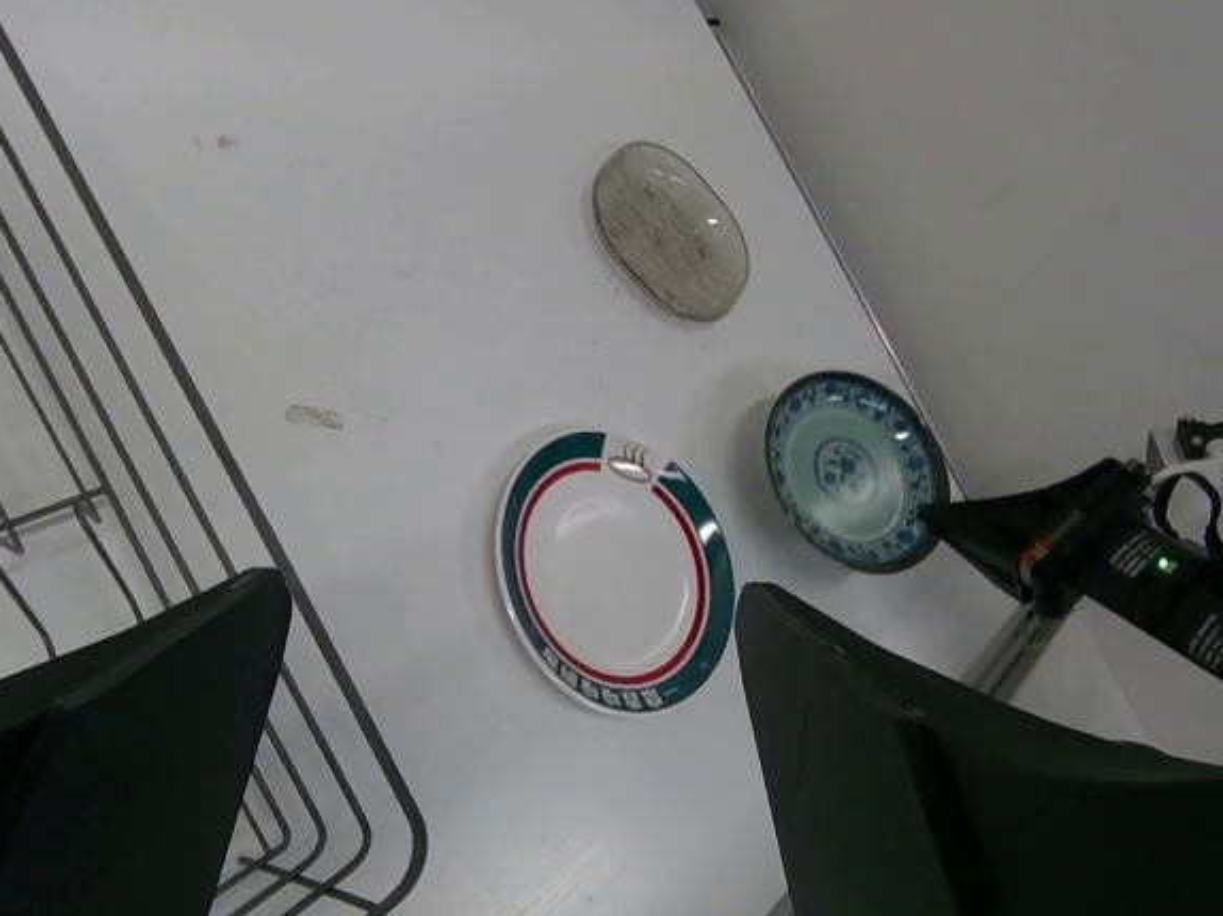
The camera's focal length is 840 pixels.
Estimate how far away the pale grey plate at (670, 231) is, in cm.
64.6
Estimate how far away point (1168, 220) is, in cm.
65.5
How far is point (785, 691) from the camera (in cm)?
11.9
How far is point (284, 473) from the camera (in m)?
0.426
